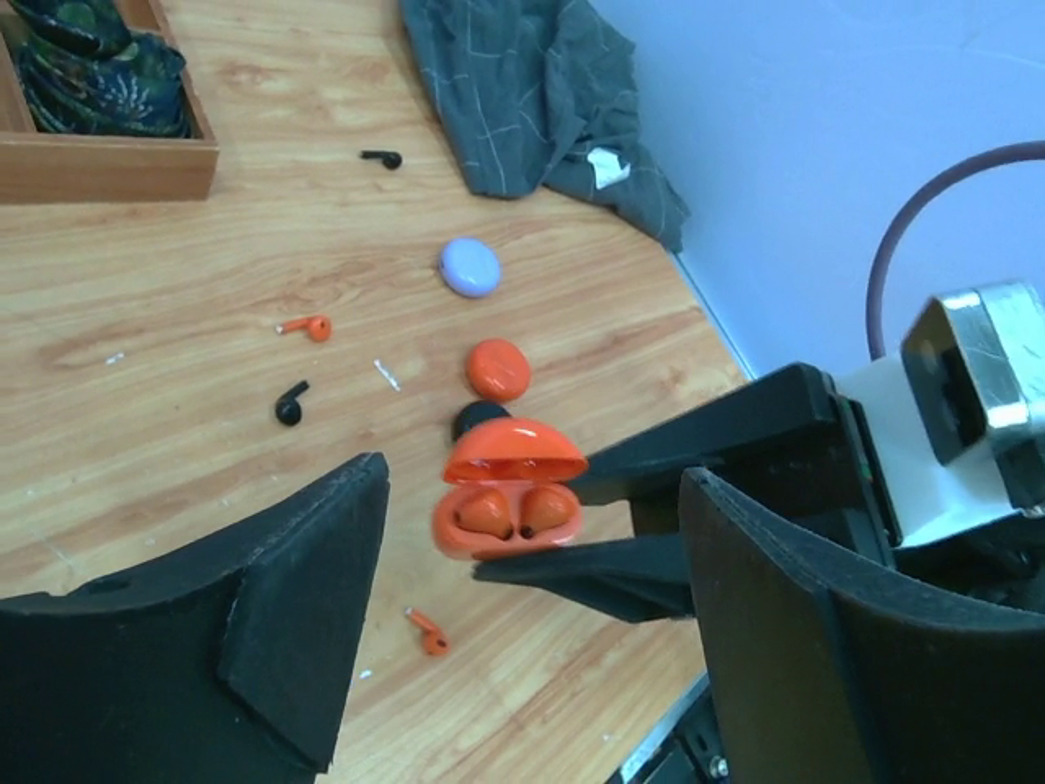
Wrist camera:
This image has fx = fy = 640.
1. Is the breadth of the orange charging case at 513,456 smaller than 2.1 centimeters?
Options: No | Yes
No
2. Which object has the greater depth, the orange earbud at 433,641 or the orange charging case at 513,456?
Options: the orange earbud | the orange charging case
the orange earbud
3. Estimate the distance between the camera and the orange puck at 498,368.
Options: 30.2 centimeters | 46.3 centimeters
46.3 centimeters
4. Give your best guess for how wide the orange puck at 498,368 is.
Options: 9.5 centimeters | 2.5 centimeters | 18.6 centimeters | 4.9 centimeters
4.9 centimeters
